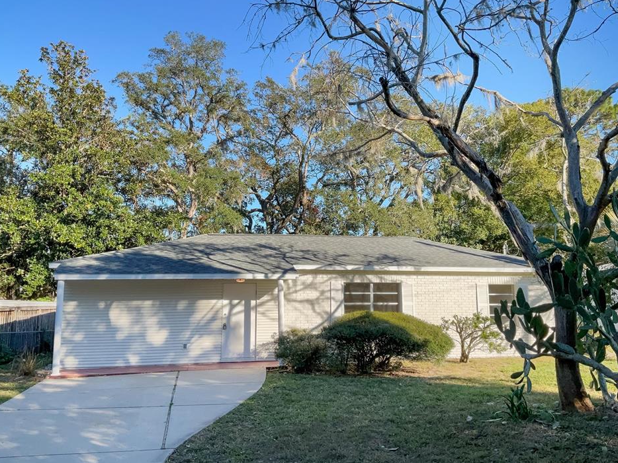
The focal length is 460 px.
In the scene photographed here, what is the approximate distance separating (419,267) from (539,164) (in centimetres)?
1365

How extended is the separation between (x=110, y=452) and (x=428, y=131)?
75.2 feet

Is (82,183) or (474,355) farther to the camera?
(82,183)

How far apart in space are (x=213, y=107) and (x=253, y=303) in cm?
1596

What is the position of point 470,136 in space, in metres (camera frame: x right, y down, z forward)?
(4.22, -2.48, 11.90)

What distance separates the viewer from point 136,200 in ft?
72.7

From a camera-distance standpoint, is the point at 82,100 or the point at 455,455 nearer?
the point at 455,455

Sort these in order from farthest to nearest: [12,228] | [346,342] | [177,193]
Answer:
[177,193] > [12,228] > [346,342]

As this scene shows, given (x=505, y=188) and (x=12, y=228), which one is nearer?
(x=12, y=228)

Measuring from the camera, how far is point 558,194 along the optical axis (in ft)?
73.5

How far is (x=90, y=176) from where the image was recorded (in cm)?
1942

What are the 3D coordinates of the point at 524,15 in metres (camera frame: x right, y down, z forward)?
(3.54, -3.56, 7.48)

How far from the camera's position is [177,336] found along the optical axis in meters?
12.5

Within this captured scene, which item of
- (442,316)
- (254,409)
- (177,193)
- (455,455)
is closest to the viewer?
(455,455)

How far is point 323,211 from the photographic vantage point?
84.7 ft

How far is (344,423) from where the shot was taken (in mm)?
6254

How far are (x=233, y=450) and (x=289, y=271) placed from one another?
7.33 m

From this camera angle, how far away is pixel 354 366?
37.0 feet

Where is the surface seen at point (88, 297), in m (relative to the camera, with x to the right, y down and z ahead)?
(-5.83, 1.75, 12.17)

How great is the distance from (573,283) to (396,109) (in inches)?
144

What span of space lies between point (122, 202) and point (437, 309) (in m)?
13.8

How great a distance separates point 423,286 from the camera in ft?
44.5

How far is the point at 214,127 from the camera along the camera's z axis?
26108 mm
